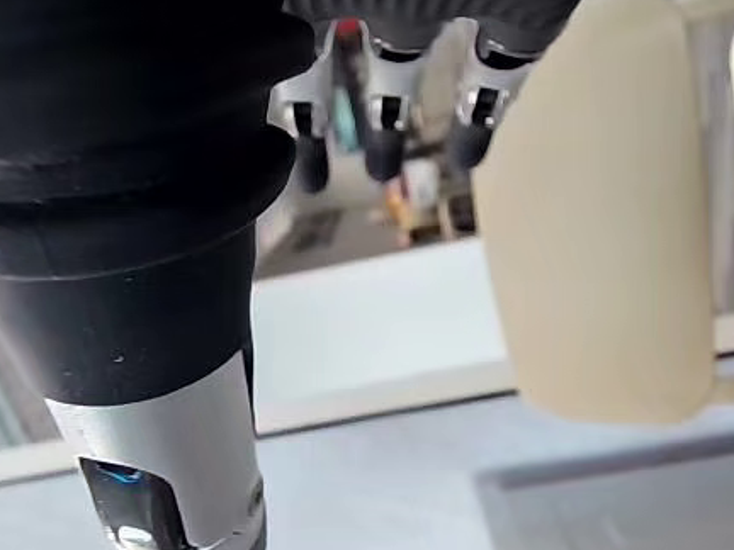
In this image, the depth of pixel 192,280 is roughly 2.4 in.
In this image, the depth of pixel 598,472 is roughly 25.3 in.
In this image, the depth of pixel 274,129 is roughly 2.6 in.
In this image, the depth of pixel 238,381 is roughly 3.0 in.
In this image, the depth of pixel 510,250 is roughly 21.1 in.
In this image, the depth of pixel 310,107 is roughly 6.8 in.
